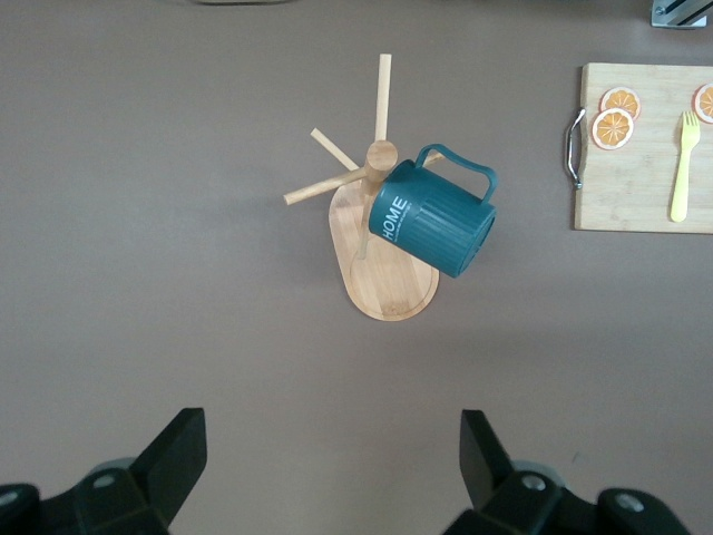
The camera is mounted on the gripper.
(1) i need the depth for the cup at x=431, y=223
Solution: Estimated at 383 millimetres.
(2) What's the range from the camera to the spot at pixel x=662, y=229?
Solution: The camera is 631 millimetres from the spot at pixel x=662, y=229.
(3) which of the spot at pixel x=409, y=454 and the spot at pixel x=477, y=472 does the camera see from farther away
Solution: The spot at pixel x=409, y=454 is further.
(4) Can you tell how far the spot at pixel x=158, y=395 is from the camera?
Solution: Its depth is about 638 millimetres.
